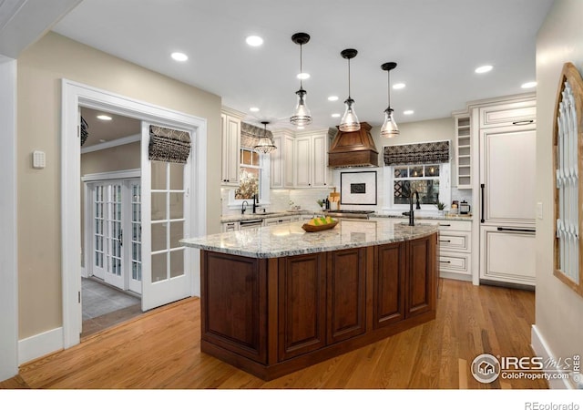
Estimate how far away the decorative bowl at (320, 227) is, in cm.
287.3
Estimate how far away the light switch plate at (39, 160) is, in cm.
235.4
